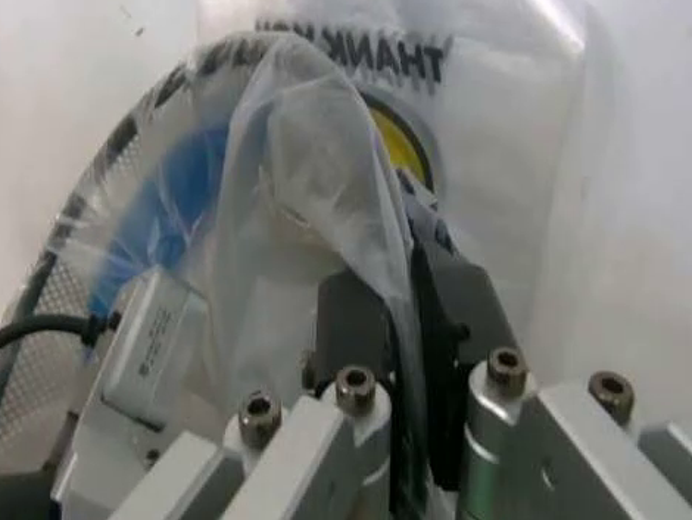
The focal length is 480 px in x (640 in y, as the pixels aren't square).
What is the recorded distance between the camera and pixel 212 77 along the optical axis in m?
0.167

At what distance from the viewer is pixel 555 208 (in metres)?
0.370

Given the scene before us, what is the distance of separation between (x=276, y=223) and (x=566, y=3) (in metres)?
0.272

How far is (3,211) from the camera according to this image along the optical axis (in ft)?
2.073

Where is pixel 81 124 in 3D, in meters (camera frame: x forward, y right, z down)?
(0.528, -0.299, -0.115)

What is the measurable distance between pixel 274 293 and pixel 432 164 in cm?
24.4

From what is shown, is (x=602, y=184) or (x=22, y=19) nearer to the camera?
(x=602, y=184)

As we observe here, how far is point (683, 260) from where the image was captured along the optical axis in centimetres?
35.0

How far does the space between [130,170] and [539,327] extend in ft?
1.099

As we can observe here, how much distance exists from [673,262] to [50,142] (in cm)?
63.9

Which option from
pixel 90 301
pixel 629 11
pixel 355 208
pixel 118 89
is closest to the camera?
pixel 355 208

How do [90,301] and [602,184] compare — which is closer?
[90,301]

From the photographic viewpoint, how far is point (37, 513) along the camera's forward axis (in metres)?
0.146

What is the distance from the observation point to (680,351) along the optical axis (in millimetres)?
370

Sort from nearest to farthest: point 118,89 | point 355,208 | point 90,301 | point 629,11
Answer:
point 355,208, point 90,301, point 629,11, point 118,89

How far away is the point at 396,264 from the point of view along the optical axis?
10.6 centimetres

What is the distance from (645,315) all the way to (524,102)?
163 mm

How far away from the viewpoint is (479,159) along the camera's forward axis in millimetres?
356

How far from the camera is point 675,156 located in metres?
0.332

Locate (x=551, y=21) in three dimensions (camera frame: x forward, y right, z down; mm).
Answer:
(314, 136, -119)

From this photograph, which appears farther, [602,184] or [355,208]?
[602,184]

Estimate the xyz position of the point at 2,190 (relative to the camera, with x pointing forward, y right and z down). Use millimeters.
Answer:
(619, -459, -69)

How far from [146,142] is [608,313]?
353 millimetres
